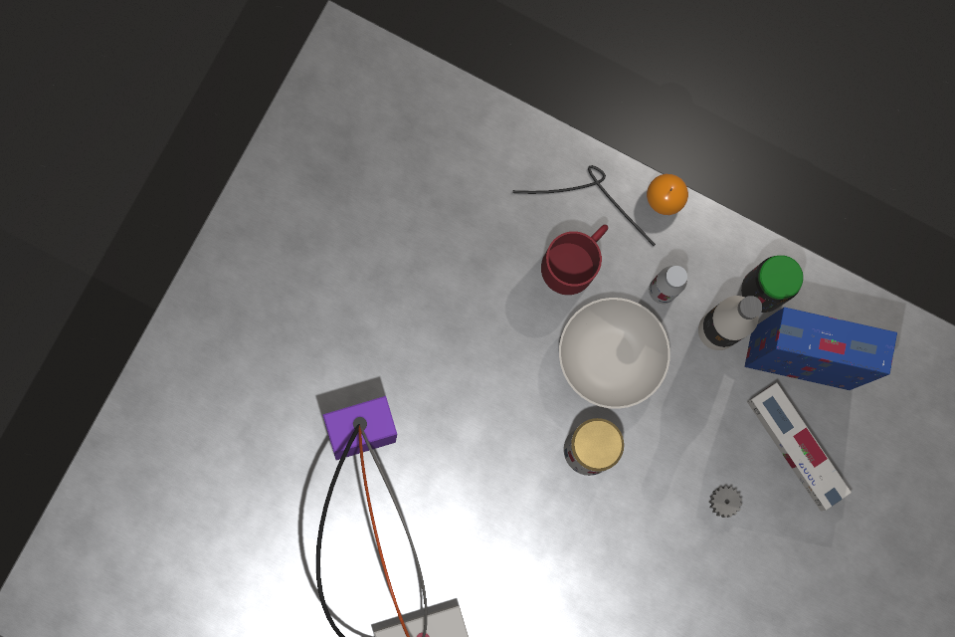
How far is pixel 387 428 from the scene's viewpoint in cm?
246.7

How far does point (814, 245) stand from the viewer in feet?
11.454

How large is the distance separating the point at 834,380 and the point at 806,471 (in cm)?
13.6

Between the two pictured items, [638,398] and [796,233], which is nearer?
[638,398]

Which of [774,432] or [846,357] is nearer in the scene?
[846,357]

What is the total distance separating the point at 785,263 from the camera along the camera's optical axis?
101.03 inches

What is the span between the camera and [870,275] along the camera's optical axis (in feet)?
11.448

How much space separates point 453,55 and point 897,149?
883 mm

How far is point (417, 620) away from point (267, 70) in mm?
1363

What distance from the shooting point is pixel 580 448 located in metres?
2.525

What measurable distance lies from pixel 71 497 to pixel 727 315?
0.962 m

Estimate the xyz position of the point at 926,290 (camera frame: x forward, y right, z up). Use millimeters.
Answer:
(3492, 864, 55)

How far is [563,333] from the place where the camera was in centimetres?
261.3

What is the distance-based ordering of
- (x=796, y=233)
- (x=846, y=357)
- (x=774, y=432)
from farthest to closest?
(x=796, y=233), (x=774, y=432), (x=846, y=357)

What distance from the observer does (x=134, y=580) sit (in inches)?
101.20

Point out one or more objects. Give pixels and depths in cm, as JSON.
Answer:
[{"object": "mug", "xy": [572, 261], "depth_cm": 267.1}, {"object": "bowl", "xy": [614, 352], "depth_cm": 265.5}]

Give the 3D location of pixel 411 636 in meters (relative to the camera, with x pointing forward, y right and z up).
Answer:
(2.491, -0.091, -0.436)

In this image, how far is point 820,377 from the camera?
8.579ft
